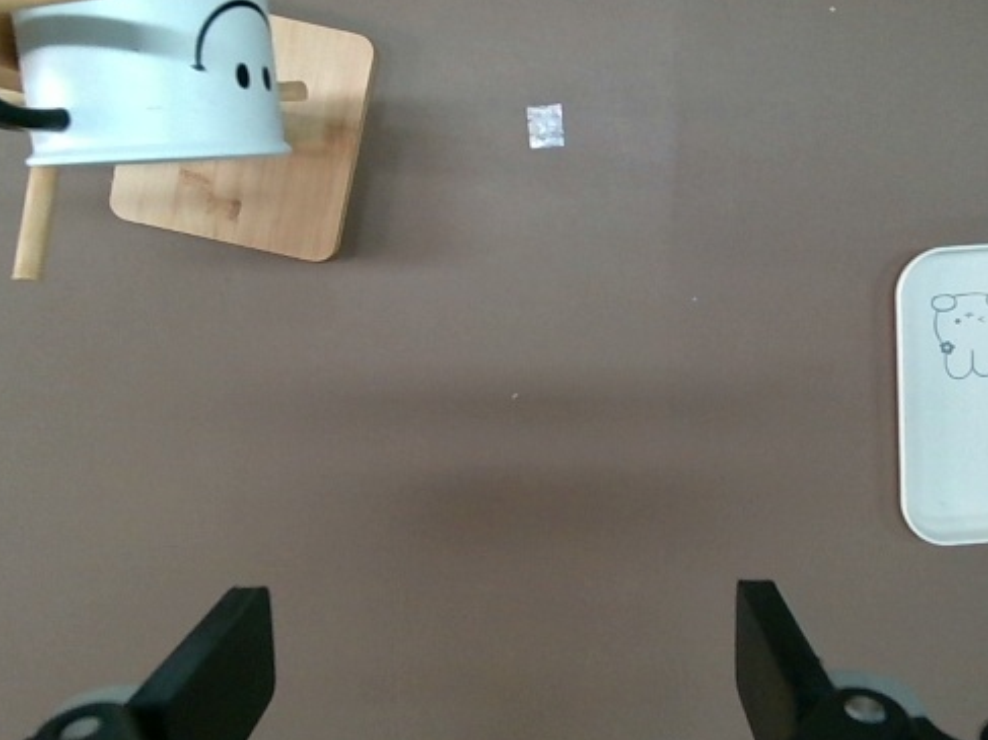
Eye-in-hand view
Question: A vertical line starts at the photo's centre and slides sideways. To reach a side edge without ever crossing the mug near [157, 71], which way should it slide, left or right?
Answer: right

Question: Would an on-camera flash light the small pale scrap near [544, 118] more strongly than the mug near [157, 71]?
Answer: no

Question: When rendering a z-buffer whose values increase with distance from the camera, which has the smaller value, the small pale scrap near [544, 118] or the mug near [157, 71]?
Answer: the mug

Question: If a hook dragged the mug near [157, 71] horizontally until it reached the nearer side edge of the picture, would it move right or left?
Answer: left

